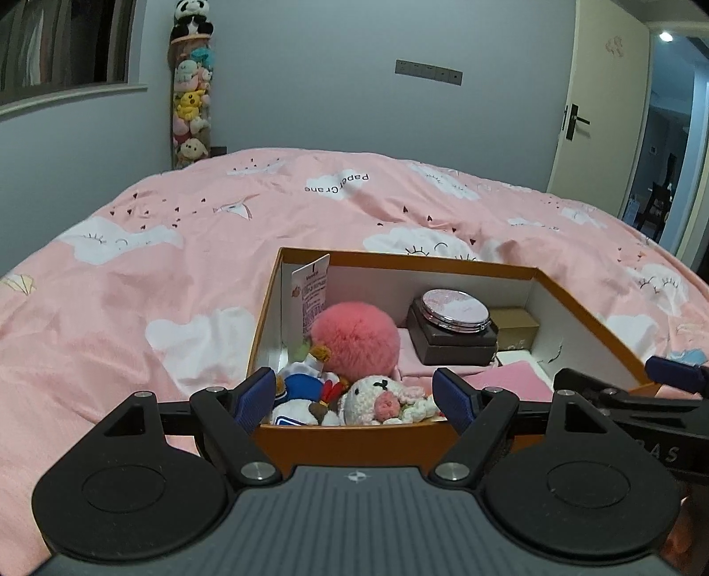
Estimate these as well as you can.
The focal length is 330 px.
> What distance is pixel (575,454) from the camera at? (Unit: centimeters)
5.5 centimeters.
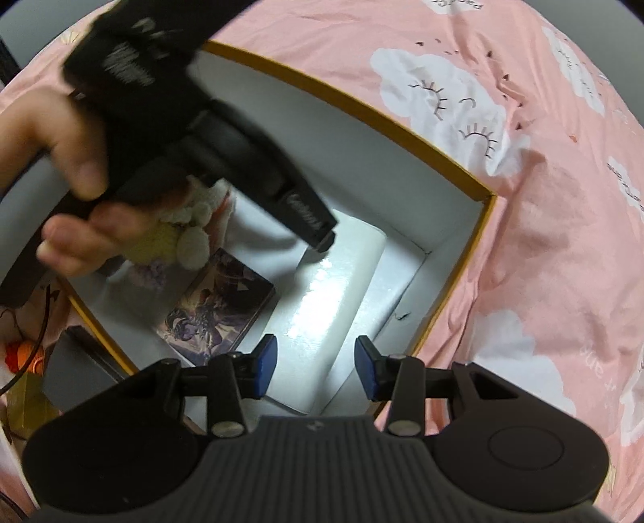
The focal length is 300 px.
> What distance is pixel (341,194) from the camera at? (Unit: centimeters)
26.2 centimeters.
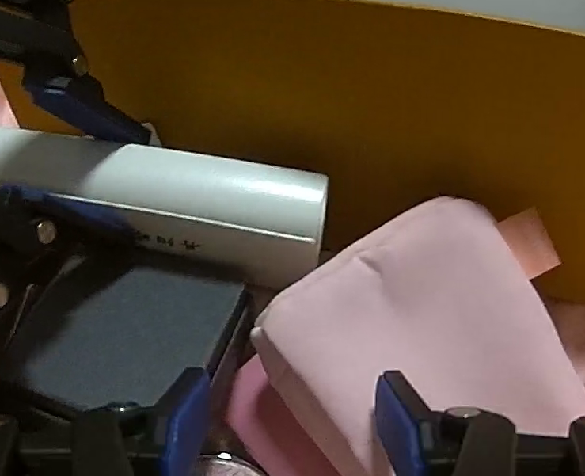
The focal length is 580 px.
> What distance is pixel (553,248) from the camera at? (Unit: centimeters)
19.3 centimeters.
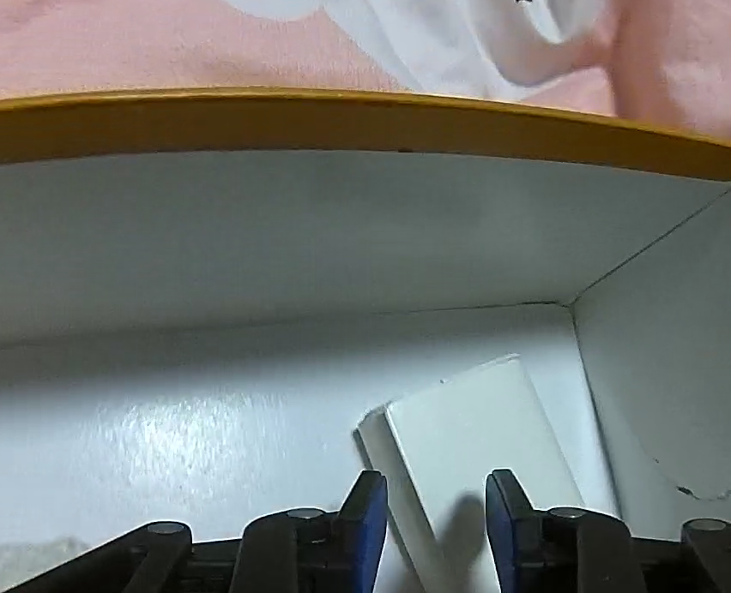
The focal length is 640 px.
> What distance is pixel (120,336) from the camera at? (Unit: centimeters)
18.1 centimeters.
